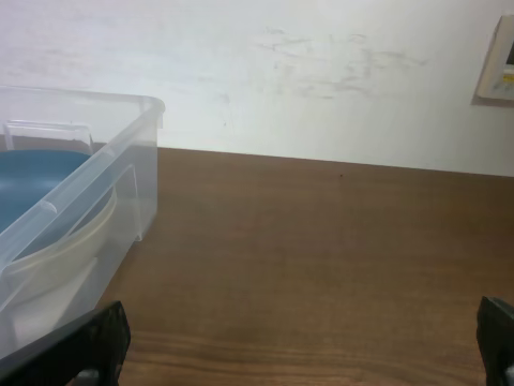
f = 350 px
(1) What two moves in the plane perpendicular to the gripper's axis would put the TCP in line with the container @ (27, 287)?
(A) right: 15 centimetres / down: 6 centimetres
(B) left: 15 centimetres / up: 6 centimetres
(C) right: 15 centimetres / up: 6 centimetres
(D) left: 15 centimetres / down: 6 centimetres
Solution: D
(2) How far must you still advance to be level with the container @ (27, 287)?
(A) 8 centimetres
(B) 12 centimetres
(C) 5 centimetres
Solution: A
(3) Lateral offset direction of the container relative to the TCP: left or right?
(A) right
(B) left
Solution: B
